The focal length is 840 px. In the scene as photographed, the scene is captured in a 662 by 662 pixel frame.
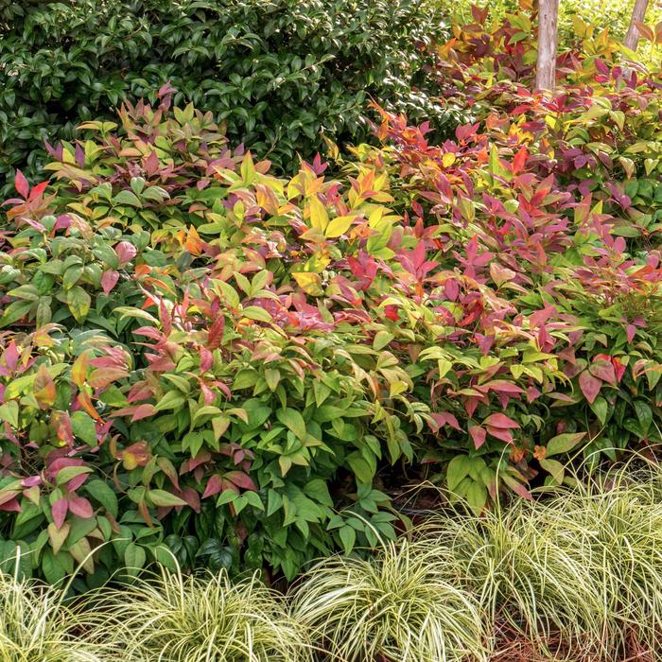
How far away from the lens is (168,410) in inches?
108

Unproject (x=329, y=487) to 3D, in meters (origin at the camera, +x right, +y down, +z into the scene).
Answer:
(-0.01, 0.58, 3.10)

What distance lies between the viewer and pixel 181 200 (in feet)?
12.4

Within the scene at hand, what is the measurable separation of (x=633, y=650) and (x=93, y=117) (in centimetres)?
339

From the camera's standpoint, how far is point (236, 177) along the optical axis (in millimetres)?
3604

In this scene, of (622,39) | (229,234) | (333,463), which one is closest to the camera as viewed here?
(333,463)

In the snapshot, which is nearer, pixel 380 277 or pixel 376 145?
pixel 380 277

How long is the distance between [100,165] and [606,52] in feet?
11.5

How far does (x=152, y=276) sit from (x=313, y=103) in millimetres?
1653

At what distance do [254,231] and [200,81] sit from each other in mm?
1368

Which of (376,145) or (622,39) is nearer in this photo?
(376,145)

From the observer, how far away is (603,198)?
4.28m

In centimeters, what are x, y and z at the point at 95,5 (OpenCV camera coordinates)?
(-116, -160, 412)

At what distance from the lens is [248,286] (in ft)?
9.62

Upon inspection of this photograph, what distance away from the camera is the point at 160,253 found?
3.26 m

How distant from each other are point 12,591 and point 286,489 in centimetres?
85

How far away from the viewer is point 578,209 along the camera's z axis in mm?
3854

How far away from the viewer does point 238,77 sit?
162 inches

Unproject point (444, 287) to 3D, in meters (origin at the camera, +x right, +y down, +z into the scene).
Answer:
(0.44, -0.17, 3.25)

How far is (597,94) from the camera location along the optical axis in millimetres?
4676

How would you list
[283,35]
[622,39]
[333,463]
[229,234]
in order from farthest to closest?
[622,39], [283,35], [229,234], [333,463]

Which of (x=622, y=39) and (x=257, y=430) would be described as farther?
(x=622, y=39)

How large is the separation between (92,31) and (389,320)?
2196mm
